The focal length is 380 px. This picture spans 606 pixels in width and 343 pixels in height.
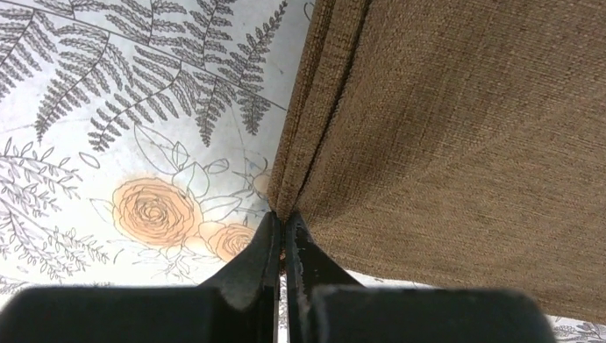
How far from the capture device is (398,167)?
0.142m

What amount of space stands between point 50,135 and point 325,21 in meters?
0.115

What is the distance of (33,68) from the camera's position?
0.428 ft

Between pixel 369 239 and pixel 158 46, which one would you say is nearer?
pixel 158 46

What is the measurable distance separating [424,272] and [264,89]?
119 millimetres

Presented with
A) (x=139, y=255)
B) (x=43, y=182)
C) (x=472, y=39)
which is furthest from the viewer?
(x=139, y=255)

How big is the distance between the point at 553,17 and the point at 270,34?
0.285ft

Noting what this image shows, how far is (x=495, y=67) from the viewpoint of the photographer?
0.402ft

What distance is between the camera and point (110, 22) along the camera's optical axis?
0.123 metres

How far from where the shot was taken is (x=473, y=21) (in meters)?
0.117

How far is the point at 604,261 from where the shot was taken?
0.611ft

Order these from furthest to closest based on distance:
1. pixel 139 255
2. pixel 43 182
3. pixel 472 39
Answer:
pixel 139 255 > pixel 43 182 > pixel 472 39

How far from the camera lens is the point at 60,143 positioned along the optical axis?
5.77 inches

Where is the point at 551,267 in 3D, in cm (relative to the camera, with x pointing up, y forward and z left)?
(-4.6, 18.8, -12.0)

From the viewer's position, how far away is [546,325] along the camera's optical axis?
0.033 metres

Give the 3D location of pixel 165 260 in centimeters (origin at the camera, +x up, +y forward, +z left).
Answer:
(-4.4, 18.3, 6.8)

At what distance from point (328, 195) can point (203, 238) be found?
6.6 centimetres

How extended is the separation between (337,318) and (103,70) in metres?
0.133

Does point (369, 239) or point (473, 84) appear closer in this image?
point (473, 84)

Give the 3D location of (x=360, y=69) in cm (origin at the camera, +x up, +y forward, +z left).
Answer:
(3.2, 12.2, -1.8)

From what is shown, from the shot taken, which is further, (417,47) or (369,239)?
(369,239)

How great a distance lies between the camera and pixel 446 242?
17.4cm

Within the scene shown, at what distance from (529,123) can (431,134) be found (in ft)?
0.111
